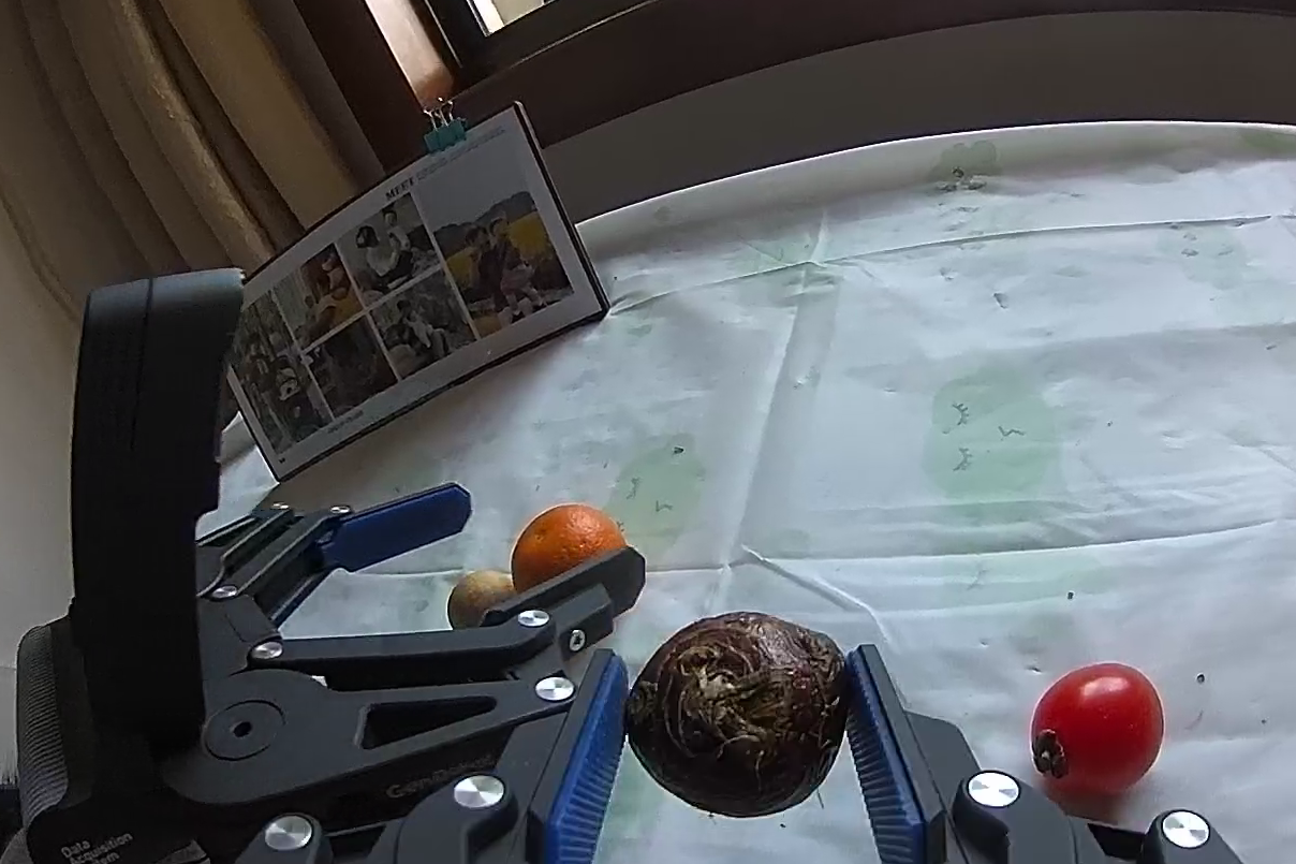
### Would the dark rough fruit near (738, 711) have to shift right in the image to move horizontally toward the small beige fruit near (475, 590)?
No

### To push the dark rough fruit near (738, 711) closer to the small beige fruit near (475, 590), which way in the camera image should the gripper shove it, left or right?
Left

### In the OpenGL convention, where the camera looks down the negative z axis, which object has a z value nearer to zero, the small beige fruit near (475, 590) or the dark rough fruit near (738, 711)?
The dark rough fruit

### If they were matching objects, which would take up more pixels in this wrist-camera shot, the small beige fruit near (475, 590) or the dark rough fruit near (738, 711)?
The dark rough fruit

